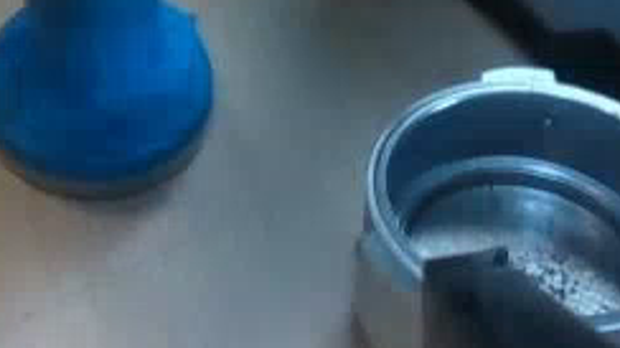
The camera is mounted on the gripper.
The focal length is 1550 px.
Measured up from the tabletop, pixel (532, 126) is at 3 centimeters.
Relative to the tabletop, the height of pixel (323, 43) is 0 centimeters.
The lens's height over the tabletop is 26 centimeters.
